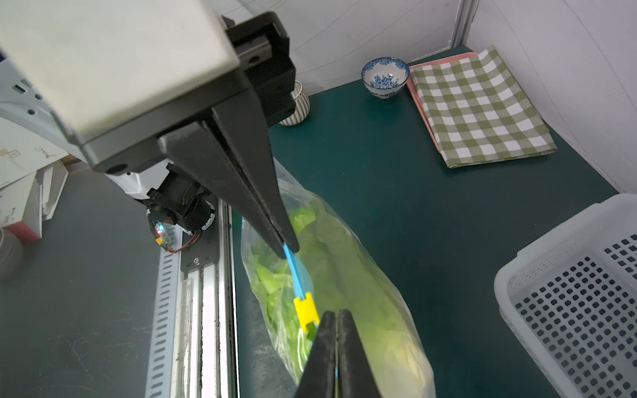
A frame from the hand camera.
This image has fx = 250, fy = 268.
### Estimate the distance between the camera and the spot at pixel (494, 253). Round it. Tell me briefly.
About 42 cm.

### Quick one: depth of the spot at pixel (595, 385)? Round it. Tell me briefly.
Somewhere near 32 cm.

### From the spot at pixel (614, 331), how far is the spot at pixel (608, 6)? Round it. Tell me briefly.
Best guess: 48 cm.

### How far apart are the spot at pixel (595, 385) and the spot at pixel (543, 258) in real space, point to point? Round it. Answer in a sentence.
I'd say 17 cm.

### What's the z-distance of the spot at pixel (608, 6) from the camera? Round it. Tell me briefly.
Somewhere near 36 cm.

